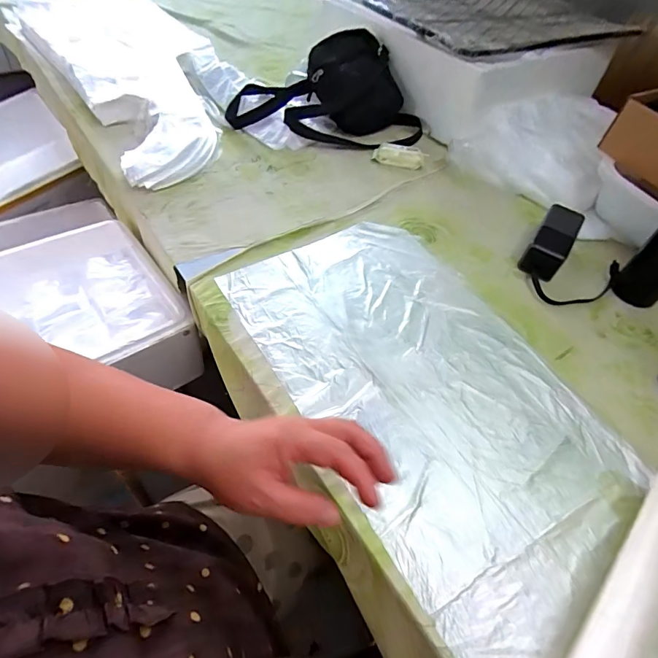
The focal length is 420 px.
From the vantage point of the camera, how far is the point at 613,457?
0.45m

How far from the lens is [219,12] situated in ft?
4.08

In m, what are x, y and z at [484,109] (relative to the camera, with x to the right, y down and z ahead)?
(0.284, -0.403, 0.764)

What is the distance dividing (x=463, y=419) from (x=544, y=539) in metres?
0.13

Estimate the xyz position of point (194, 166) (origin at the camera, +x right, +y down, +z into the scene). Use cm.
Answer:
(-23.2, -28.0, 71.8)

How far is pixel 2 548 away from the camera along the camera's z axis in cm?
20.0

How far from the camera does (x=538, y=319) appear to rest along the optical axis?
0.57 m

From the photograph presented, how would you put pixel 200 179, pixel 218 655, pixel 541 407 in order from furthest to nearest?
pixel 200 179
pixel 541 407
pixel 218 655

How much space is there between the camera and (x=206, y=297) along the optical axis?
55.2cm

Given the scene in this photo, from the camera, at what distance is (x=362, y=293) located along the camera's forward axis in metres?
0.57

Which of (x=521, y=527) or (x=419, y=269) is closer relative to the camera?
(x=521, y=527)

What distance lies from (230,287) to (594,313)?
503mm

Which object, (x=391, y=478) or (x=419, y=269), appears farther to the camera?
(x=419, y=269)

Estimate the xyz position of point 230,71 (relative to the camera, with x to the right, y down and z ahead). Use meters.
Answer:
(-0.217, -0.566, 0.914)

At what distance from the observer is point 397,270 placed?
609mm

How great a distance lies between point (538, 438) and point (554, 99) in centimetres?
70.2

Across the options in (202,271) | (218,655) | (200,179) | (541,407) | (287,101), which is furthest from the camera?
(287,101)

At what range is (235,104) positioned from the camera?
85.9cm

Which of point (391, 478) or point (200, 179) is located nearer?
point (391, 478)

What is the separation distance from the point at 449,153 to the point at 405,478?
24.02 inches

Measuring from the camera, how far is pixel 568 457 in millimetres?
445

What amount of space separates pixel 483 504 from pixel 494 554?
4.4 centimetres

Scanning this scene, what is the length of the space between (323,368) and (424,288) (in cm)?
19.7
